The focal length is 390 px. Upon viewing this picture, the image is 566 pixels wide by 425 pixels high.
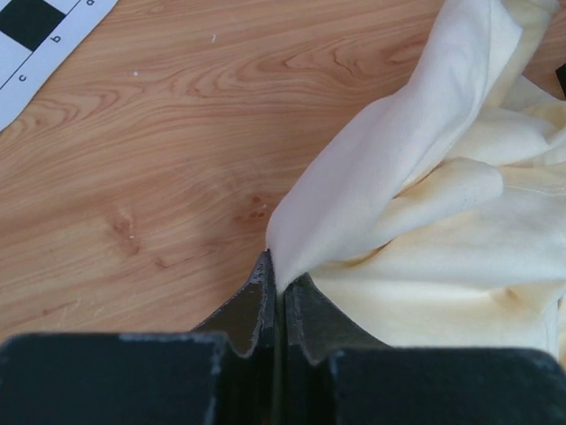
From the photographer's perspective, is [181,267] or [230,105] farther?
[230,105]

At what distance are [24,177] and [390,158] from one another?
9.54 inches

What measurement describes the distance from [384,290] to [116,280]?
0.177 meters

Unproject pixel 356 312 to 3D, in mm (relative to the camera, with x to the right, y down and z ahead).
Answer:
(31, 42, 161)

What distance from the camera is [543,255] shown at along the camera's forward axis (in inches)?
6.81

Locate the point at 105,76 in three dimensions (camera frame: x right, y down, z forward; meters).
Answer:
(-0.127, -0.097, 0.278)

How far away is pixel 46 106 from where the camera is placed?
0.268 meters

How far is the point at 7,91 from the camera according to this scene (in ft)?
0.871

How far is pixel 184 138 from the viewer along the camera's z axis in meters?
0.277

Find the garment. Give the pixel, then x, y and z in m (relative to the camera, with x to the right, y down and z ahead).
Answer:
(455,230), at (0.074, 0.008, 0.167)

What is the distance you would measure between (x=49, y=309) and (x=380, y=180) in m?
0.225

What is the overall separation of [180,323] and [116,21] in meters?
0.224

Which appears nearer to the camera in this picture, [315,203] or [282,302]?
[282,302]

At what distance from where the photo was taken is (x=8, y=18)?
27.5cm

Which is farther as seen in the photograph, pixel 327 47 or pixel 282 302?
pixel 327 47

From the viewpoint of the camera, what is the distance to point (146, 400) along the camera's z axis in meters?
0.031

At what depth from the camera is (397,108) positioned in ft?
0.489

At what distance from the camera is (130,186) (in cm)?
26.6
